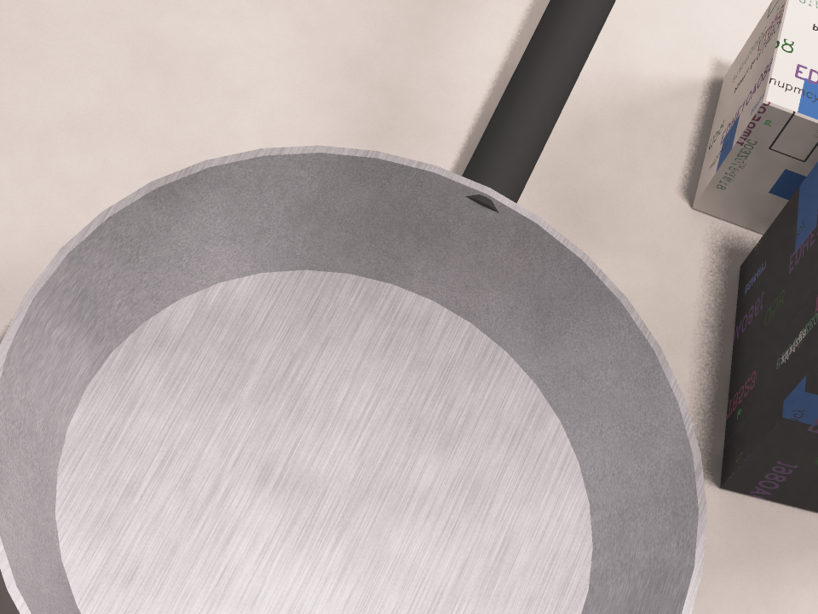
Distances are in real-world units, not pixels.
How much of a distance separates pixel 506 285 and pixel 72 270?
15.7cm

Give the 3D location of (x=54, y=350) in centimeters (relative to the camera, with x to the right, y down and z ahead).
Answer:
(-11.7, 1.4, 71.3)

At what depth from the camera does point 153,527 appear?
715mm

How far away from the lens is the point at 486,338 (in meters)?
0.779

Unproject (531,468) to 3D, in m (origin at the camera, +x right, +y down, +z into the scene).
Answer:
(0.043, 0.057, 0.758)

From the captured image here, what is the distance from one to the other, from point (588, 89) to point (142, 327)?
0.213 metres

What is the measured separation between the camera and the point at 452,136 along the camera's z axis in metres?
0.823

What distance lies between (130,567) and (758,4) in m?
0.365

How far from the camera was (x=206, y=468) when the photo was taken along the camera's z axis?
0.730 metres

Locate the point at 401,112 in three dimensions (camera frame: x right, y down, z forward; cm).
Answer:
(-0.3, -7.4, 82.3)

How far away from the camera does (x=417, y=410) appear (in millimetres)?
759

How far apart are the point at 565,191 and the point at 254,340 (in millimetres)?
143

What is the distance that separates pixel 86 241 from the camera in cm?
71.5

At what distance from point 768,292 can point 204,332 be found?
0.204 metres

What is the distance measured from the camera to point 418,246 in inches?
30.41

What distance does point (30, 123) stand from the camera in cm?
78.3

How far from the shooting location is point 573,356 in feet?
2.508

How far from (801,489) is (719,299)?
0.086m

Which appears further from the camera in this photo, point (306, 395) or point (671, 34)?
point (671, 34)

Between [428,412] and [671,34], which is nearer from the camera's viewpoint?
[428,412]
